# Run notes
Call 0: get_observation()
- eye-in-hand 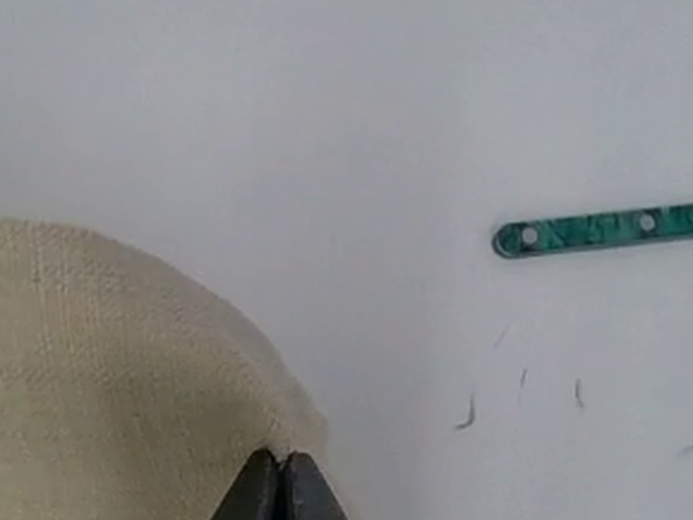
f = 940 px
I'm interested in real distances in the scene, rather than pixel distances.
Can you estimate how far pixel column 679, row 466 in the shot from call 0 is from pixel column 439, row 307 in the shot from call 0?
102 mm
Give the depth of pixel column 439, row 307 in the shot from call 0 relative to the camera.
339 mm
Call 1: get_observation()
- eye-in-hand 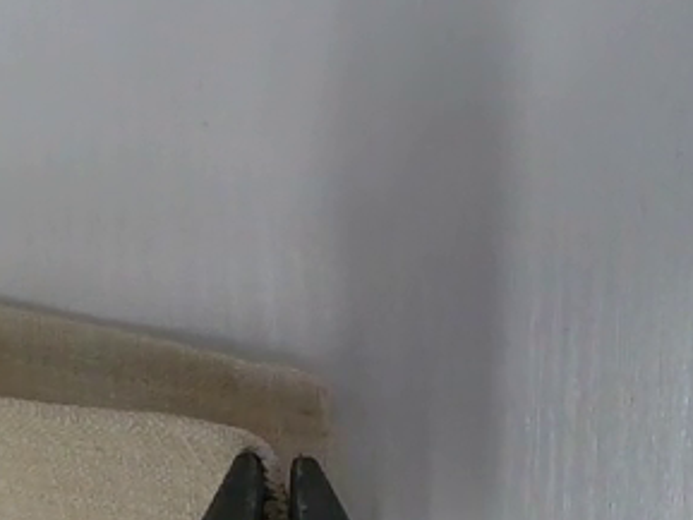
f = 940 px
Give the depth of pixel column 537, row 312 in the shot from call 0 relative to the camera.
344 mm
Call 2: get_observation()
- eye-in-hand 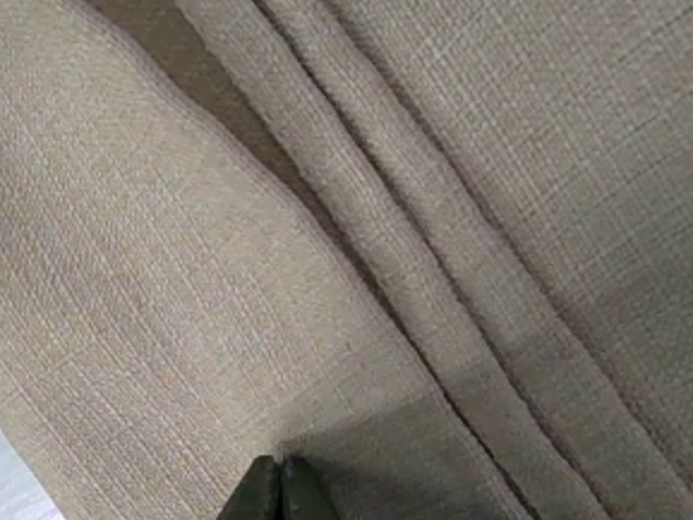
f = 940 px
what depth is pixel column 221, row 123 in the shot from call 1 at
163 mm
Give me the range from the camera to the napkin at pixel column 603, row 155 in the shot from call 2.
118 mm
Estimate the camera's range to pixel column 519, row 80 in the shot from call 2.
121 mm
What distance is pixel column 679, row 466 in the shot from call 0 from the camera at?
334 mm
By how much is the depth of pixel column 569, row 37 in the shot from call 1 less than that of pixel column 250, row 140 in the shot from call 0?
198 mm
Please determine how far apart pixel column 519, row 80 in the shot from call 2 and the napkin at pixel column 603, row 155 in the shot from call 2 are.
14 mm
